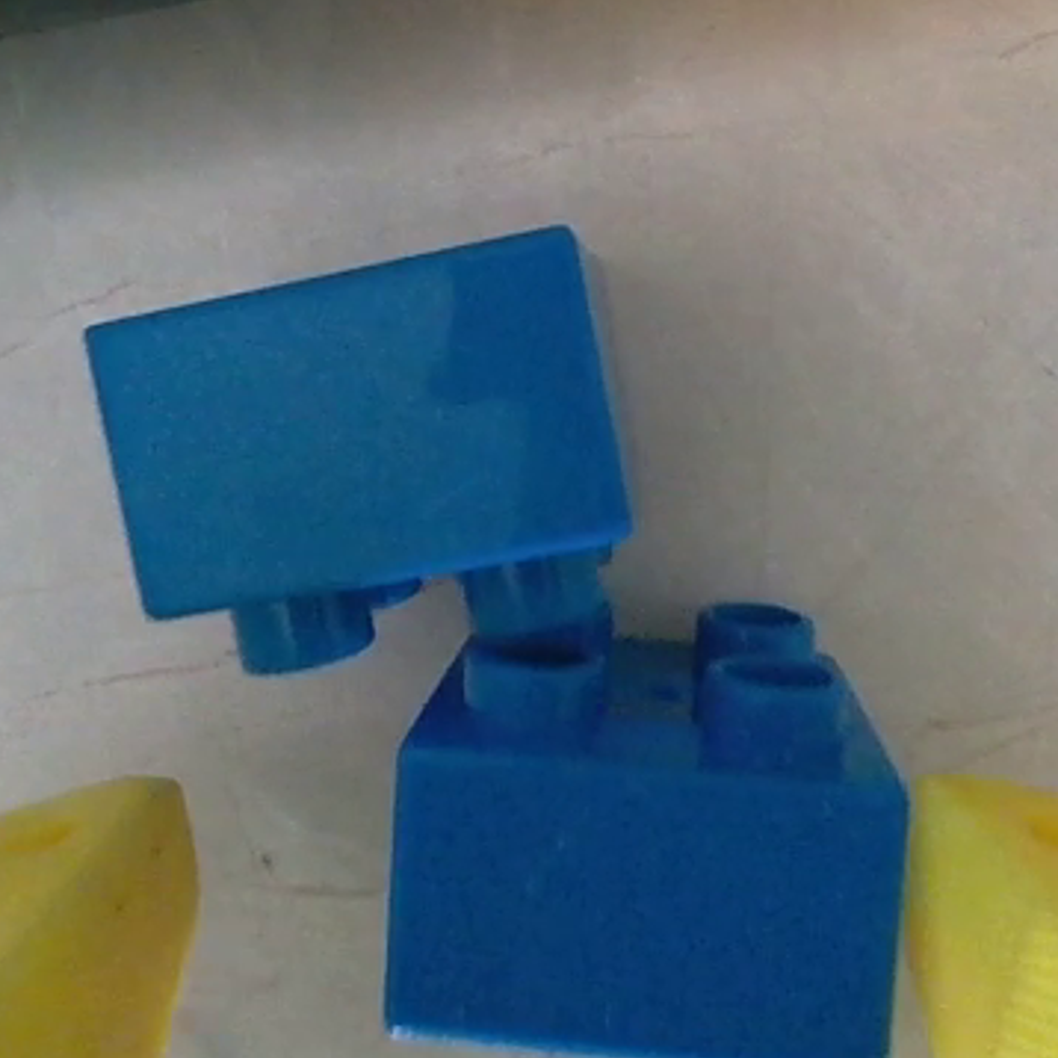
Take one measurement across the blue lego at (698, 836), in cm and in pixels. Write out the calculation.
Real size: about 3.1 cm
Endpoints: (397, 811), (901, 853)
Size in the image = sqrt((901 - 397)^2 + (853 - 811)^2) = 506 px
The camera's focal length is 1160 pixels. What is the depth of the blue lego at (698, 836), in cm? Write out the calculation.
Depth = focal length * real size / size in the image = 1160 * 3.1 / 506 = 7.1 cm
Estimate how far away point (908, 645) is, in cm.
9.8
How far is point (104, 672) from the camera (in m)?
0.106
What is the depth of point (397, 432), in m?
0.070
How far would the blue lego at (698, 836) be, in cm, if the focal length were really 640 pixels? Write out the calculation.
Depth = focal length * real size / size in the image = 640 * 3.1 / 506 = 3.9 cm
